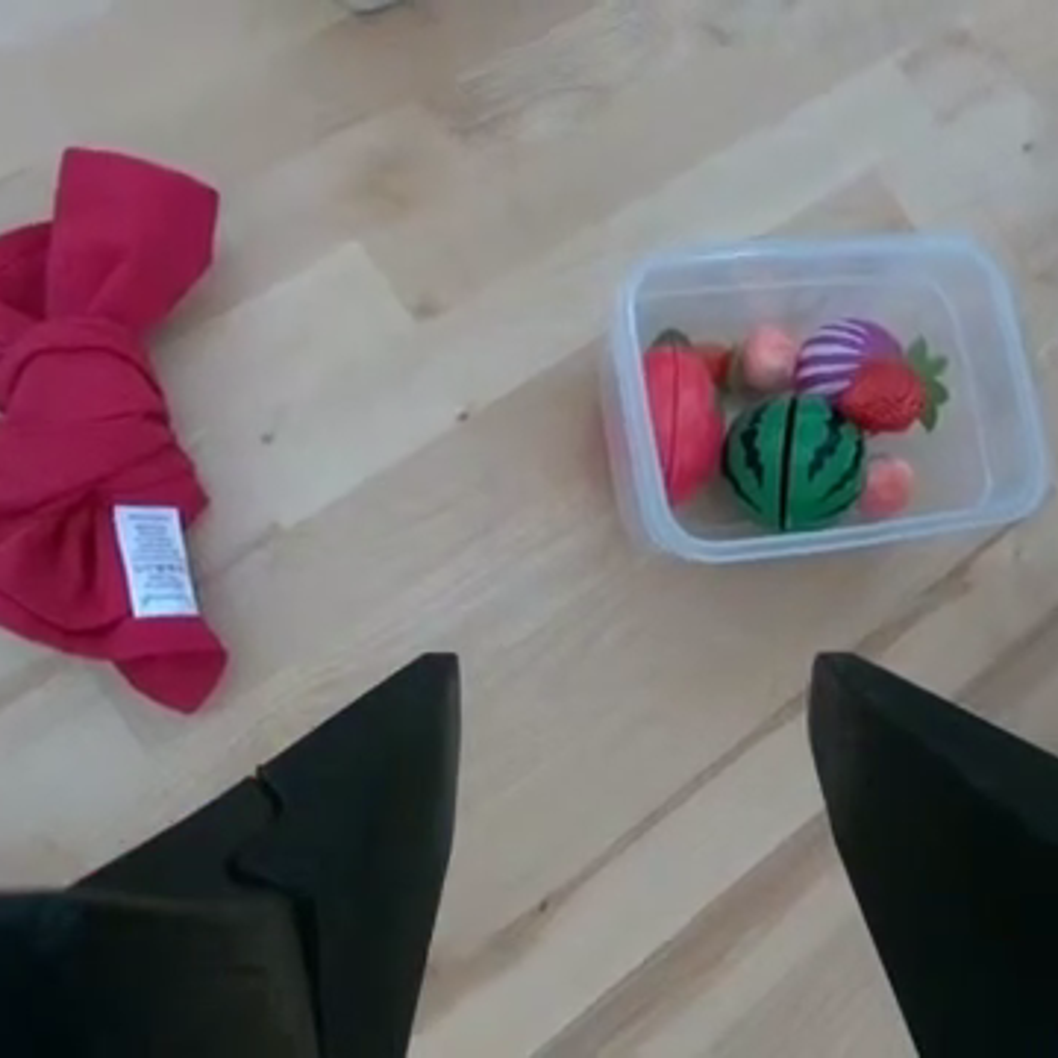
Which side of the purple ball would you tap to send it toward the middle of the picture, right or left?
right
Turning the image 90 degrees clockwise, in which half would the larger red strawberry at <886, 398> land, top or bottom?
bottom
